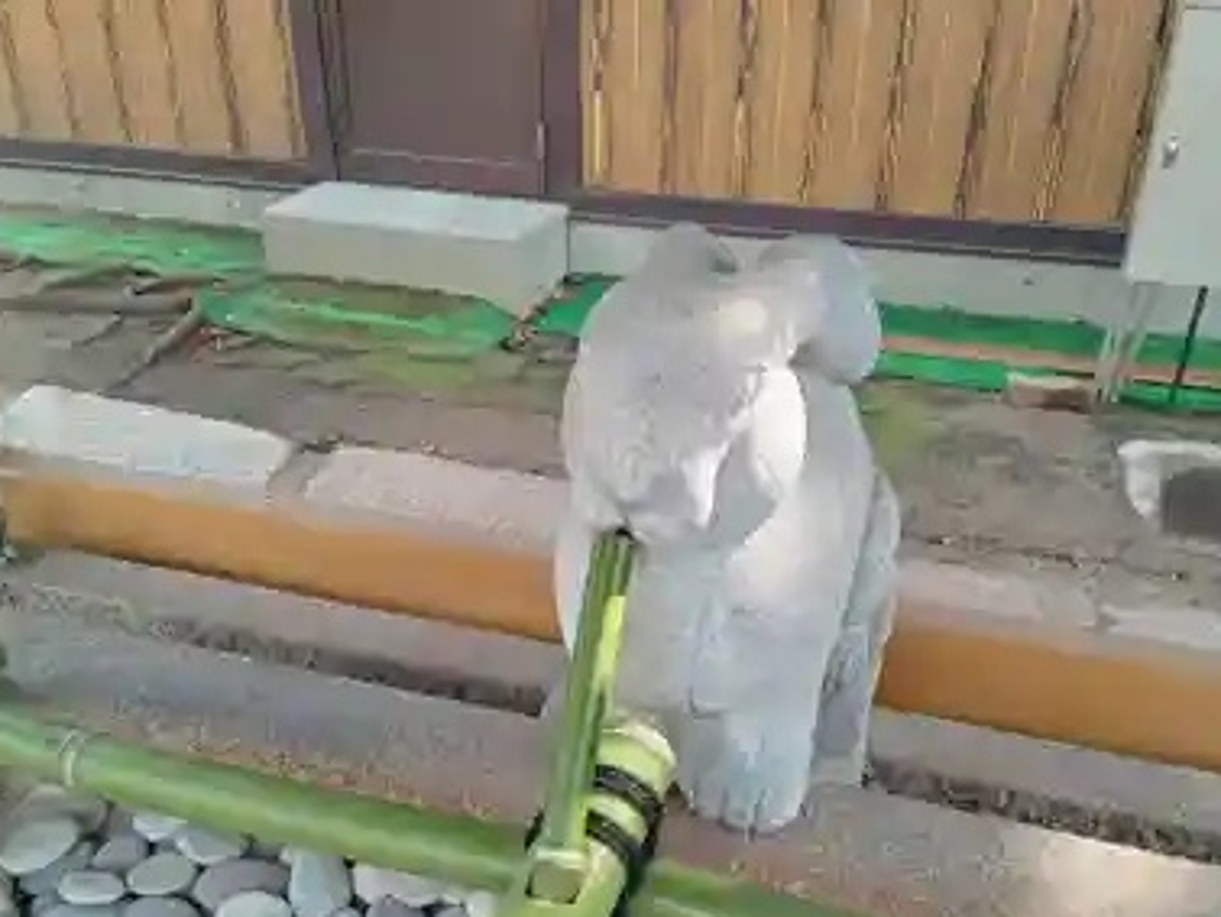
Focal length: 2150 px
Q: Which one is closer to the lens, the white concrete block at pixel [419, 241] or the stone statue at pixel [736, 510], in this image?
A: The stone statue is the nearer one.
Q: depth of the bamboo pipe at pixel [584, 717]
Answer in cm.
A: I'd say 169.7 cm.
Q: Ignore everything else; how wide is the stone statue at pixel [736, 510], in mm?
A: Probably around 270 mm.
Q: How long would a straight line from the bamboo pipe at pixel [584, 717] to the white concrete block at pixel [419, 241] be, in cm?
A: About 205.4 cm apart.
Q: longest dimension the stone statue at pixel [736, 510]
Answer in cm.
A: 48.8 cm.
